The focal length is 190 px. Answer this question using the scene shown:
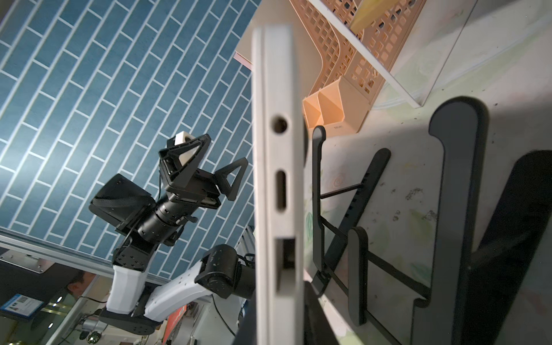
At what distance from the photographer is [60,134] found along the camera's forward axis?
52.9 centimetres

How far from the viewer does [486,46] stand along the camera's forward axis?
0.842 ft

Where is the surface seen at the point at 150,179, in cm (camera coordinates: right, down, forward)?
(-41.4, 0.5, 62.6)

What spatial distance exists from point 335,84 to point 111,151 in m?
0.65

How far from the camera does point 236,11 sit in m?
0.64

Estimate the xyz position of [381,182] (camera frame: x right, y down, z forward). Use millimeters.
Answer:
(161, 7, 303)

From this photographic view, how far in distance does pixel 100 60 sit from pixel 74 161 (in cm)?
27.5

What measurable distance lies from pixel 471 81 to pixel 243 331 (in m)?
0.36

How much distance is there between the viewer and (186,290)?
1.288 feet

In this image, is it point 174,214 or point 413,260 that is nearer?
point 413,260

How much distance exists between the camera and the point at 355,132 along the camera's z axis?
0.42 m

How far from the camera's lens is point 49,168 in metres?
0.53

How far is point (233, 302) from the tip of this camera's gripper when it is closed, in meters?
0.56

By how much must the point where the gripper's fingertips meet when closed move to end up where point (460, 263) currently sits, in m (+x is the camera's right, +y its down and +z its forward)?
(0.116, 0.000, 0.029)

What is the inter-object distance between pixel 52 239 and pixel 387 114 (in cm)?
92.5

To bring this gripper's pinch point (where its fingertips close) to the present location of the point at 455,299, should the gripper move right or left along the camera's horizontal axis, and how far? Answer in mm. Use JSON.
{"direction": "right", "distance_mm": 116}

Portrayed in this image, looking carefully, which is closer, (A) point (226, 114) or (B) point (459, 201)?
(B) point (459, 201)

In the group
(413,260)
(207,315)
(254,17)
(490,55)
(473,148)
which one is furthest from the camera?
(207,315)

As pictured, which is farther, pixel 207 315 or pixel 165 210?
pixel 207 315

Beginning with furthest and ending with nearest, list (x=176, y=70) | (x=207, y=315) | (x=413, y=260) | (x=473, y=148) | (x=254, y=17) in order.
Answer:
(x=207, y=315)
(x=176, y=70)
(x=254, y=17)
(x=413, y=260)
(x=473, y=148)

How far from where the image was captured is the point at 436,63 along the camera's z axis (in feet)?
1.04

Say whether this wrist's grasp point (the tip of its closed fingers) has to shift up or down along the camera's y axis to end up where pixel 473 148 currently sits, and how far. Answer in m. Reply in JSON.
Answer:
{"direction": "up", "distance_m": 0.067}

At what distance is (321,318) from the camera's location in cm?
6.7

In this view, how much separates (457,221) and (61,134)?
83.0 cm

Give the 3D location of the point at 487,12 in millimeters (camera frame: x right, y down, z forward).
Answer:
(301, -223, 279)

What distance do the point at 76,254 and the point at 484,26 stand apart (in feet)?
3.42

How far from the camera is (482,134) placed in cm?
11.2
